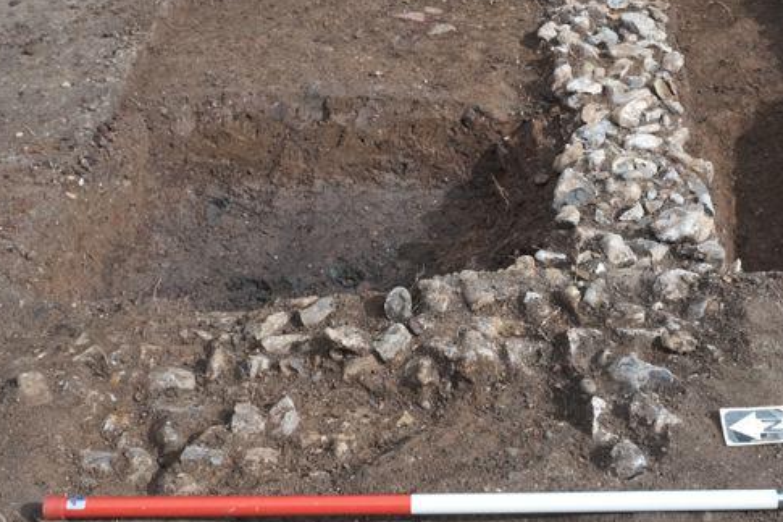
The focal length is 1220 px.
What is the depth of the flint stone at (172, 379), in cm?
368.8
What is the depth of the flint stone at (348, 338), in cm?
375.8
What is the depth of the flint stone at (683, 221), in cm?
438.3
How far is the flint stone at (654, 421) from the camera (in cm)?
342.0
